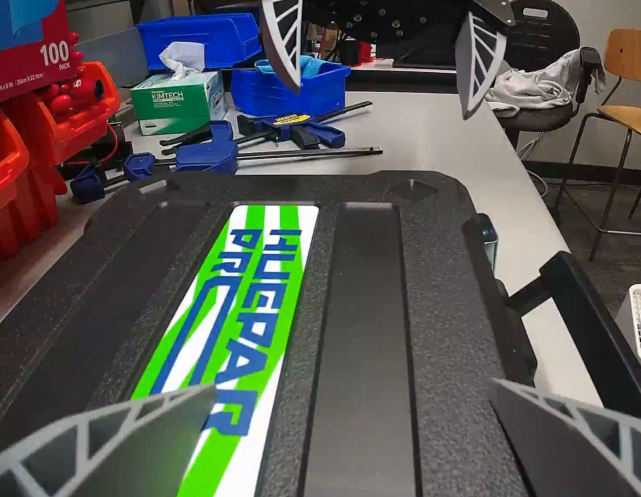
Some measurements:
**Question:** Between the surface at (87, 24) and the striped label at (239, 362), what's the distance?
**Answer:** about 732 mm

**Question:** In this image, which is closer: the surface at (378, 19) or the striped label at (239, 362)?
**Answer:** the striped label at (239, 362)

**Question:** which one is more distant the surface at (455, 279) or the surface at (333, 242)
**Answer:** the surface at (333, 242)

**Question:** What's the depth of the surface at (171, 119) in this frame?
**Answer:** about 670 mm

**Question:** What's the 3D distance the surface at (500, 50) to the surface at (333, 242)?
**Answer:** about 139 mm

